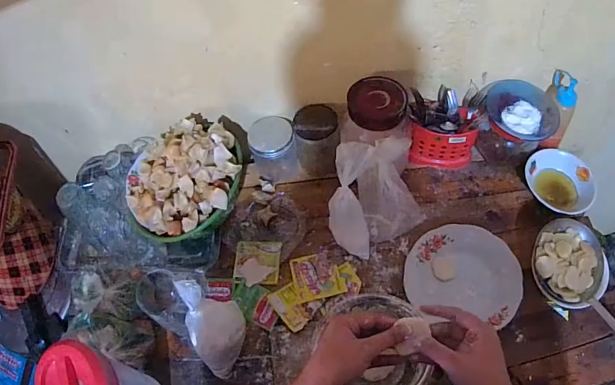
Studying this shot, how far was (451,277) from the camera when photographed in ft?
2.261

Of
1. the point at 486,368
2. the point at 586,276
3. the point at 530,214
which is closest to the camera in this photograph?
the point at 486,368

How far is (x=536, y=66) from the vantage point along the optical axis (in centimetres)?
71.1

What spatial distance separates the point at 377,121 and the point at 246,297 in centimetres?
38.3

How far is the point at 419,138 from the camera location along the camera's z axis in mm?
793

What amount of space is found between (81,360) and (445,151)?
728mm

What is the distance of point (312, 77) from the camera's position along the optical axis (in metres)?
0.730

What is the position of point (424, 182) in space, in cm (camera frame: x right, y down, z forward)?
(24.0, -2.0, 83.1)

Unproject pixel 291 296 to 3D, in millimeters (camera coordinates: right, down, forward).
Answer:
(-31, 182, 717)

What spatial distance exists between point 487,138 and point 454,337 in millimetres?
487

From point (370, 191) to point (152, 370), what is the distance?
0.526 meters

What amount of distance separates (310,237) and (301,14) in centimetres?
40.3

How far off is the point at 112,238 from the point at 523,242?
2.702 ft

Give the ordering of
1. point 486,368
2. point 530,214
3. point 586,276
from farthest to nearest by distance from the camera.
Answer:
point 530,214 > point 586,276 > point 486,368

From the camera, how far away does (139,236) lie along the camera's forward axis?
792 mm

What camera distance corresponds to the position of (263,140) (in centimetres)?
78.2

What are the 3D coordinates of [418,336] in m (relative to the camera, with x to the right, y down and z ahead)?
(0.111, 0.150, 0.401)

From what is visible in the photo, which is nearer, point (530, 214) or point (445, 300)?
point (445, 300)

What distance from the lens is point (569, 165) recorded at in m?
0.757

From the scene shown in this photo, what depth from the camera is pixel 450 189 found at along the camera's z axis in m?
0.812

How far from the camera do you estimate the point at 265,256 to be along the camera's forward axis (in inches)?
29.72

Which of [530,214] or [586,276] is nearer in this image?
[586,276]
